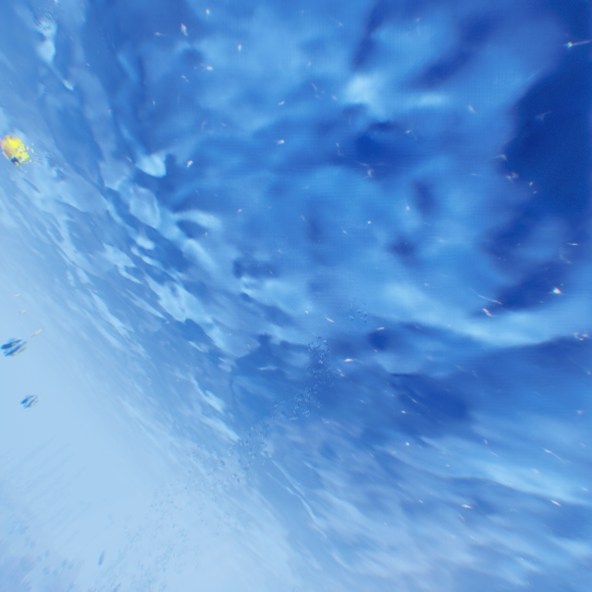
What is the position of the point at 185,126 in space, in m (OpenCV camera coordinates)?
(-3.33, -5.12, 8.92)

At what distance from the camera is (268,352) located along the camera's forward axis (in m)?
12.3

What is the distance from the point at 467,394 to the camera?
799 cm

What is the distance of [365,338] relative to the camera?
29.6ft

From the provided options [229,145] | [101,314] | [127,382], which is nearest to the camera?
[229,145]

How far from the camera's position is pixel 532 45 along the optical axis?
446 centimetres

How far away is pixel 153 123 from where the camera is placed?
9.61 meters

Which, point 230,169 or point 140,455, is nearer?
point 230,169

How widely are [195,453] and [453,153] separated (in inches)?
1137

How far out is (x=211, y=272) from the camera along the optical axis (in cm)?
1177

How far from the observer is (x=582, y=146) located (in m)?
4.68

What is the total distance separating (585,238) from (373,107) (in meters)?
4.56

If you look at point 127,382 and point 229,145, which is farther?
point 127,382

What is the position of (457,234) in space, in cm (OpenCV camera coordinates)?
(341, -130, 626)

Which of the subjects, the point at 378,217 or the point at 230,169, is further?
the point at 230,169

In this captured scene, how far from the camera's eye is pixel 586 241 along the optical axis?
5188mm

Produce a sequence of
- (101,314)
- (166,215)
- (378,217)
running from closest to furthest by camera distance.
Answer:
1. (378,217)
2. (166,215)
3. (101,314)

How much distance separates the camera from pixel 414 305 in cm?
759

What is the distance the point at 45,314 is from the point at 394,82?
40509 mm

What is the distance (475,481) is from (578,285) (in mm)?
7158

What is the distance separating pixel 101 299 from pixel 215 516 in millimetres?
29235

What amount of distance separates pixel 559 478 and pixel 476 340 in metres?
4.46

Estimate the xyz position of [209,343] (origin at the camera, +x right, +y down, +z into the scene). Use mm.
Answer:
(-4310, 2374, 14750)
